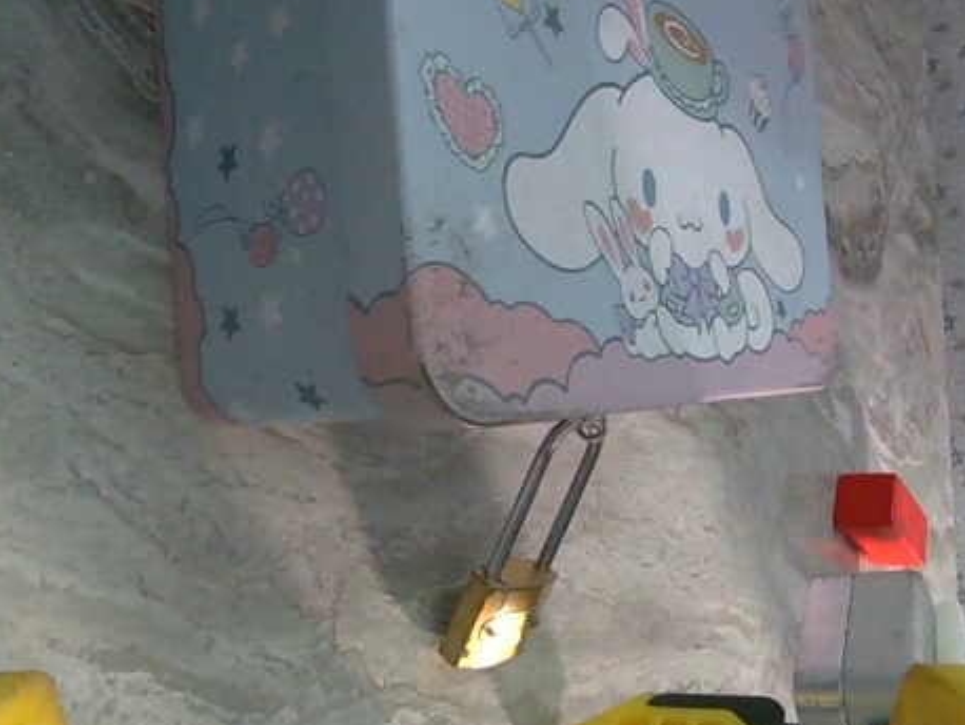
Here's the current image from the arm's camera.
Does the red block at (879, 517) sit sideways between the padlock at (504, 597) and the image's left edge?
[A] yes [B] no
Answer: [B]
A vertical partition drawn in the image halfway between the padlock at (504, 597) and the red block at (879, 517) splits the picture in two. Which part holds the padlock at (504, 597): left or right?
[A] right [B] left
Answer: [B]
